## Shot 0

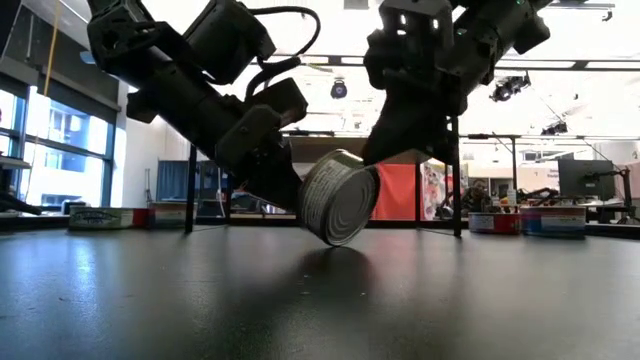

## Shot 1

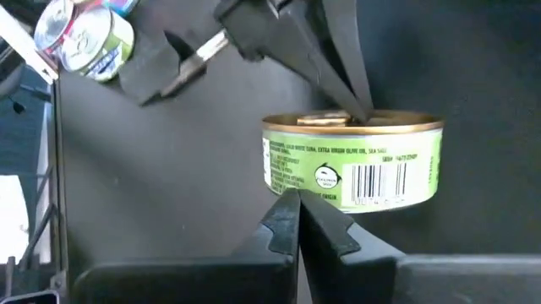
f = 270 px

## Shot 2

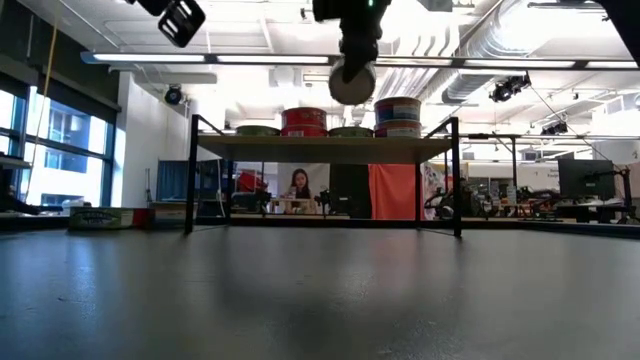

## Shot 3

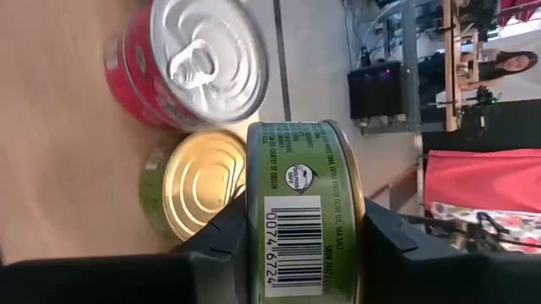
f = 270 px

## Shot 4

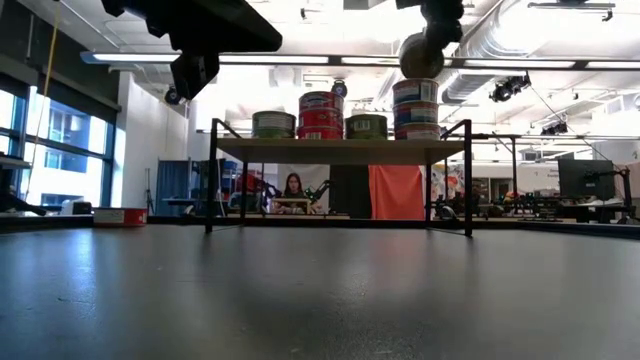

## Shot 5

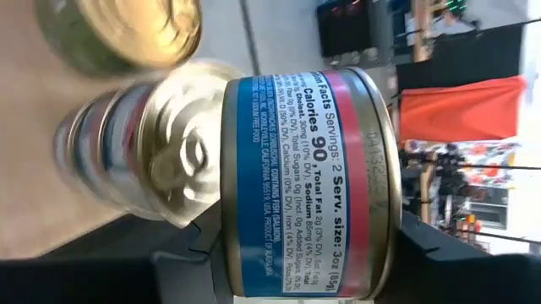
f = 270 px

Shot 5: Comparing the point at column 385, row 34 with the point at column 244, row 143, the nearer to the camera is the point at column 244, row 143.
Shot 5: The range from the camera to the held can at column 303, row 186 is 64 mm.
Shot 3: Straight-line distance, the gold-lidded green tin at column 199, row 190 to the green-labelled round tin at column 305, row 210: 126 mm.
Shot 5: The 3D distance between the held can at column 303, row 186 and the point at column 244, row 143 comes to 18 mm.
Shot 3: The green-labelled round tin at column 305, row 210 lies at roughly 77 mm from the camera.
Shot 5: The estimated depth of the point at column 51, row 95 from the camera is 182 mm.
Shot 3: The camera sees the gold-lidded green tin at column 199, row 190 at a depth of 187 mm.
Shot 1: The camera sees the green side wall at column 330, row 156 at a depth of 120 mm.
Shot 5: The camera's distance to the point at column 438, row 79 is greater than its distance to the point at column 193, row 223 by 3785 mm.
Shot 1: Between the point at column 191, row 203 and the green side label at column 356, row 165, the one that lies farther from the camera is the point at column 191, row 203.
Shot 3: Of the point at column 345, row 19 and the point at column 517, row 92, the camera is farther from the point at column 517, row 92.
